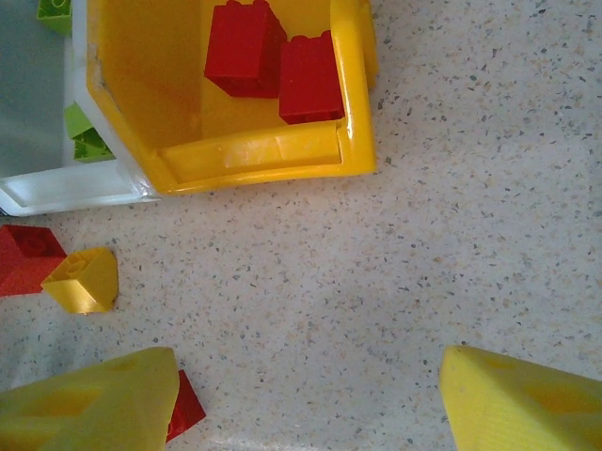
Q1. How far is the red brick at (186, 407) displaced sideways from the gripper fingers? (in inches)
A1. Left by 2.7 inches

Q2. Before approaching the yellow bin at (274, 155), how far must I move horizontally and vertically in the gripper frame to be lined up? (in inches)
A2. Left by 0.6 inches, then up by 1.0 inches

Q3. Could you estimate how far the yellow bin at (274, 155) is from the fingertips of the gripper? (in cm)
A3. 11.0 centimeters

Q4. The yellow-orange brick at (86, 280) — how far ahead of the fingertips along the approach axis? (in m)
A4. 0.119 meters

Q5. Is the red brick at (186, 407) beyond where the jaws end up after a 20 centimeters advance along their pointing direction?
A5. No

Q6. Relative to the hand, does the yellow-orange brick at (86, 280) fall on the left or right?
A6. Left

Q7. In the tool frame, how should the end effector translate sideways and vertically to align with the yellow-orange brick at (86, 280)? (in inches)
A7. Left by 5.3 inches, then down by 2.2 inches

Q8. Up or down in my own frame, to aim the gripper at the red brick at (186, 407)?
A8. Down

